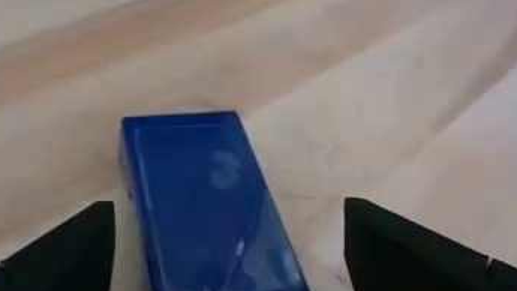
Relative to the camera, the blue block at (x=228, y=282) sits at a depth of 4 inches.
